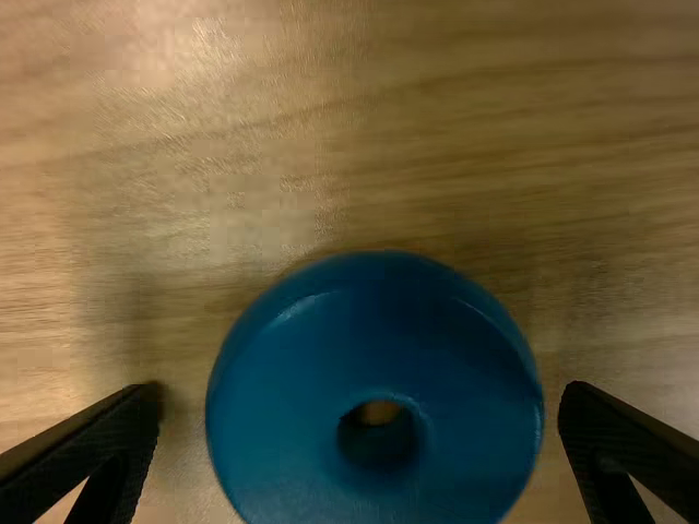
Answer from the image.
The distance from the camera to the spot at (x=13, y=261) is 86 mm.
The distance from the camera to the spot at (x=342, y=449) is 79 mm.
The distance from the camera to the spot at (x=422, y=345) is 74 mm.
